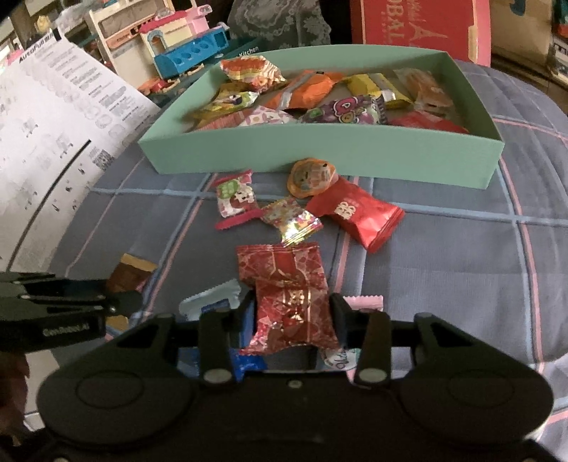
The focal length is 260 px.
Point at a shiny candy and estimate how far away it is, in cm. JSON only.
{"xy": [292, 220], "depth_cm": 20.7}
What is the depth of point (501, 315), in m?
0.14
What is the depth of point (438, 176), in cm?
20.8
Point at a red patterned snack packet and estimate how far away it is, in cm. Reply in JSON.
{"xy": [287, 295], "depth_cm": 13.4}
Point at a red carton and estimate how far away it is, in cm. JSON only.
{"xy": [419, 25], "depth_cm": 40.3}
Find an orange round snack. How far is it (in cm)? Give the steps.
Location: (310, 175)
Opposite edges: (286, 185), (335, 168)
Size in pixels = √((335 - 286)² + (185 - 168)²) = 52 px
True size ≈ 4.8 cm
Distance = focal length · true size / size in pixels = 260 · 4.8 / 52 = 24.0 cm
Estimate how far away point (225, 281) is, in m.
0.20
